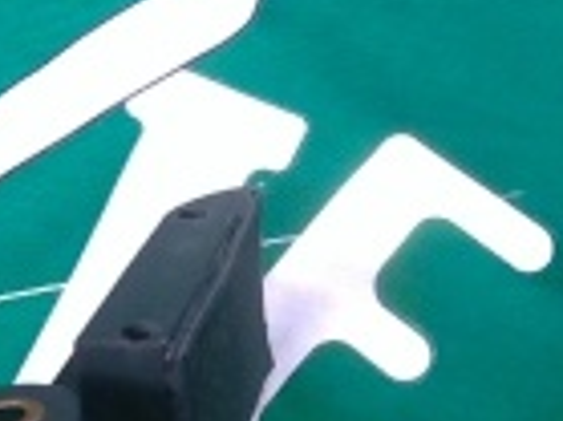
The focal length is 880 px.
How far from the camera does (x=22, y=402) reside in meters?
0.070

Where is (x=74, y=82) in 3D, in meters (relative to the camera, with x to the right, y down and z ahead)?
(-0.024, -0.015, 0.108)

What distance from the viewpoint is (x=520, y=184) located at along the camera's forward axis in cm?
9.7

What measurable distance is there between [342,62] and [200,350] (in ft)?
0.152

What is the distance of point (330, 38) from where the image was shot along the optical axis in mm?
107

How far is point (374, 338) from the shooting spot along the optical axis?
0.093m

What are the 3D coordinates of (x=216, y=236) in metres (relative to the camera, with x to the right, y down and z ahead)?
(-0.006, 0.002, 0.084)

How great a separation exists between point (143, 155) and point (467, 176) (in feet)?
0.122

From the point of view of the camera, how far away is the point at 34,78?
10.9 centimetres

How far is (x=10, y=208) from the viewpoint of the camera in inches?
4.07

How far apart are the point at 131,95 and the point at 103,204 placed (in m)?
0.014

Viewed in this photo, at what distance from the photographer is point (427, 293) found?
94 millimetres

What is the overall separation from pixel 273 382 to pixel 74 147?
1.41 inches

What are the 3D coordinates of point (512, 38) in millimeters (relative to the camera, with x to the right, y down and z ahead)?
(28, -21, 105)

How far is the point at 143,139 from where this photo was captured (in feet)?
0.342

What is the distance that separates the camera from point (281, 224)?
9.9 centimetres

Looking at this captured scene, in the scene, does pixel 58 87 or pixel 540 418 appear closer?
pixel 540 418

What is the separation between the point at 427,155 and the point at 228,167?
2.3 cm
